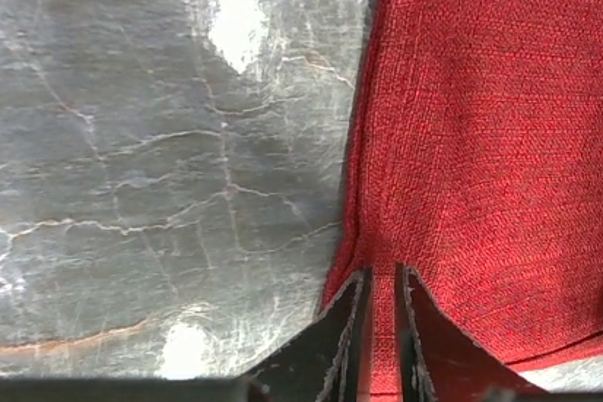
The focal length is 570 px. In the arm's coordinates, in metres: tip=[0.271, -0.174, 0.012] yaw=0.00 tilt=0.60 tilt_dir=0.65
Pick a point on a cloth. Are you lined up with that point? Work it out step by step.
Cloth: pixel (599, 62)
Where the gripper would land if lowered vertically: (374, 273)
Offset right in the image ~ 0.070 m
Offset up in the image ~ 0.048 m
Image right, in the arm's axes = (cos(yaw), sin(yaw)) = (cos(0.00), sin(0.00)) = (1.000, 0.000)
Image up, in the arm's axes = (-sin(yaw), cos(yaw)) = (0.000, 1.000)
Move = offset right * image right + offset up * image up = 0.070 * (1.000, 0.000) + 0.048 * (0.000, 1.000) = (0.070, 0.048) m
Goal = tip + move = (0.271, -0.174) + (0.070, 0.048) = (0.341, -0.126) m
Length of the move = sqrt(0.070**2 + 0.048**2) = 0.085 m
Lined up (within 0.02 m)? 0.085 >= 0.02, so no
